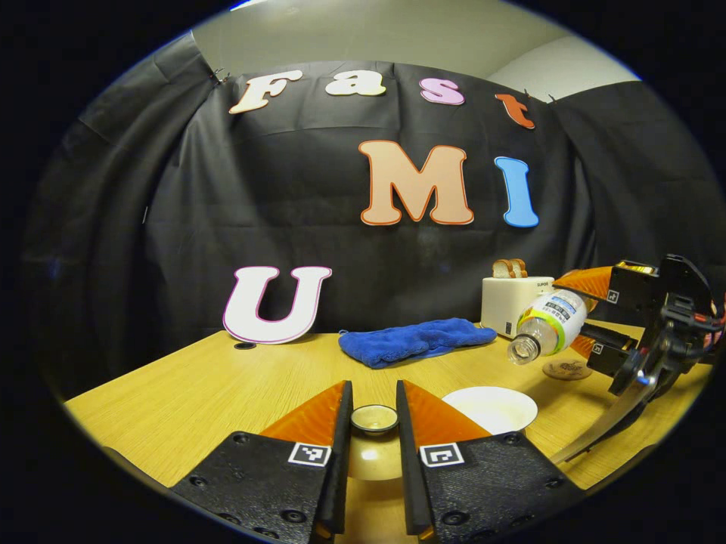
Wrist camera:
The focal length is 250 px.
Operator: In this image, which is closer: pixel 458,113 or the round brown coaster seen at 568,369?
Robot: round brown coaster seen at 568,369
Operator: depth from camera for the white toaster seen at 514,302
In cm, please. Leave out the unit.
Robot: 47.2
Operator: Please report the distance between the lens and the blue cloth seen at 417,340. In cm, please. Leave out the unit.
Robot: 43.9
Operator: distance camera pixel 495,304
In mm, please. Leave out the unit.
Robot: 562
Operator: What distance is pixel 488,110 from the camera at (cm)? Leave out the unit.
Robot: 67.4
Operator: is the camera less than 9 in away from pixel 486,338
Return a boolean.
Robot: false
